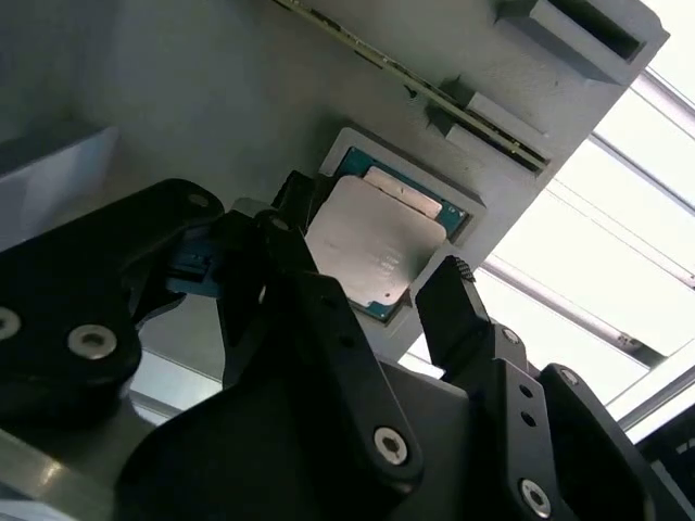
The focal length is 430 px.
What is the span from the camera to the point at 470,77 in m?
0.137

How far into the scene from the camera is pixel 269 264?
0.102 meters

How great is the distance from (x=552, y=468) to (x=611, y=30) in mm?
109

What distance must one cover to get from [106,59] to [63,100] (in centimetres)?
2.2

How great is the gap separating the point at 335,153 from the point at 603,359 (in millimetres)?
163

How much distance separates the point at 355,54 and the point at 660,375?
0.203 m

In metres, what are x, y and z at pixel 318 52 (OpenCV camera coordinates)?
(-0.009, -0.064, 0.134)

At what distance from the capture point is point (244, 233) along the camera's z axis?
113mm

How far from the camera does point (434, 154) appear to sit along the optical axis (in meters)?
0.148

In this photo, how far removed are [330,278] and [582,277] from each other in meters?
0.131

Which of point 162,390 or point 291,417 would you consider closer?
point 291,417

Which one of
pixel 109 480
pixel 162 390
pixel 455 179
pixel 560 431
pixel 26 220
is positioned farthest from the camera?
pixel 162 390

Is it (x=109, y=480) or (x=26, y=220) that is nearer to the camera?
(x=109, y=480)

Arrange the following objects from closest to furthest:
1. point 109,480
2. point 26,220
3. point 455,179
point 109,480, point 26,220, point 455,179

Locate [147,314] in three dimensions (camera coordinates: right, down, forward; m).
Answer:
(-0.043, 0.012, 0.093)

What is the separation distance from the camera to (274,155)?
0.151 m

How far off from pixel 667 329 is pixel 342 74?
0.181 m

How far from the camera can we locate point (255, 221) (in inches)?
4.63

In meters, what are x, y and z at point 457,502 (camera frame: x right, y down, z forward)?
(0.018, 0.039, 0.068)

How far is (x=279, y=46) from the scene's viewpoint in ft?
0.439

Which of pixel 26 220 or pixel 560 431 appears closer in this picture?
pixel 560 431

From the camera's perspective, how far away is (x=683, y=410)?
0.706 feet

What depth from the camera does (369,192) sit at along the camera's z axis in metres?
0.141
